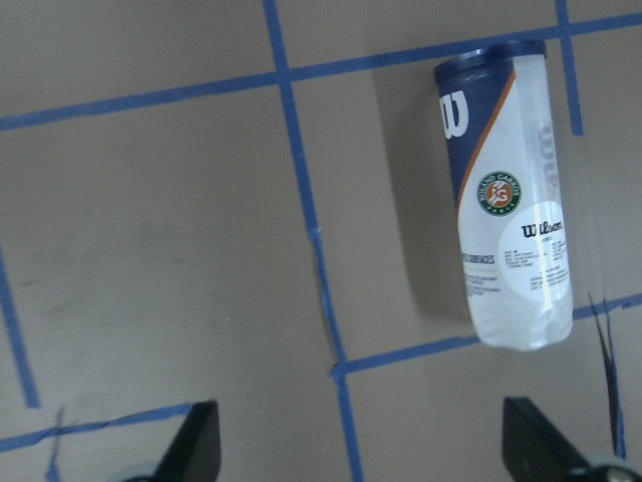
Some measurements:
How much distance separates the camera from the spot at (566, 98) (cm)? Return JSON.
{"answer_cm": 38.8}
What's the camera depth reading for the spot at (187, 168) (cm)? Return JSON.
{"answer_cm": 35.9}
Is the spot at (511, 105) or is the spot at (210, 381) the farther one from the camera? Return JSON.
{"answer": "spot at (210, 381)"}
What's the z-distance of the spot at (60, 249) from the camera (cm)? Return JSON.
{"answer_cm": 35.4}
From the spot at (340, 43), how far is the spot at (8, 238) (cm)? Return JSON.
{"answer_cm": 29.3}
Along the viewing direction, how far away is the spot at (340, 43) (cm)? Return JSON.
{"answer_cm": 36.3}
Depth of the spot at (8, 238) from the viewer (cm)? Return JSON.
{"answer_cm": 34.9}
